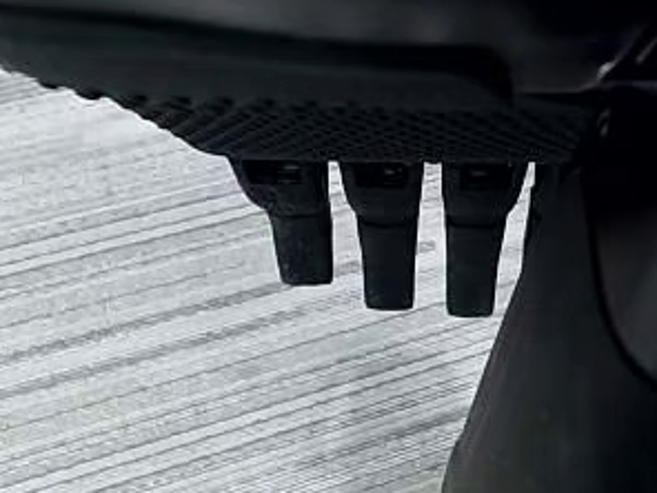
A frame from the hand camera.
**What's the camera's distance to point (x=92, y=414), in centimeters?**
Around 63.1 cm

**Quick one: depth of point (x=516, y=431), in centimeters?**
Around 6.2 cm

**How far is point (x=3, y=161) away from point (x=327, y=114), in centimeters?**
Around 71.5 cm

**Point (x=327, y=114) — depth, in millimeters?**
Around 73 mm

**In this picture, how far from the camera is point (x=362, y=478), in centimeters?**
Around 59.0 cm

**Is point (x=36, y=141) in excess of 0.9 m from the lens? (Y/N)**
N

